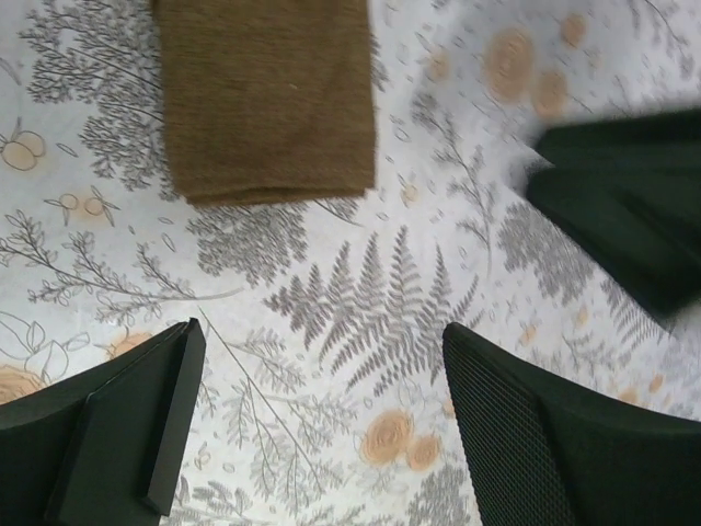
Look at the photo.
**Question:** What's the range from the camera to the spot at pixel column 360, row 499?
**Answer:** Around 31.1 cm.

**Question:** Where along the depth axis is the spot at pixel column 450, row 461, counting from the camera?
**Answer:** That's 35.0 cm.

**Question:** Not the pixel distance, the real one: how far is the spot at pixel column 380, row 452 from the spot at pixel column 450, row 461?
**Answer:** I get 7.3 cm.

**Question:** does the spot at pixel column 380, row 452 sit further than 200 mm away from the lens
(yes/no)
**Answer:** Yes

